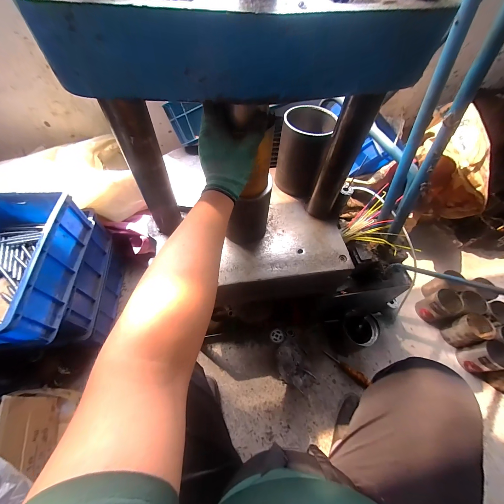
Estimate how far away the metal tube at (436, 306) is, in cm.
90.2
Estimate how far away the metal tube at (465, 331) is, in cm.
86.2
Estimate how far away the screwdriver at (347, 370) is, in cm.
81.6
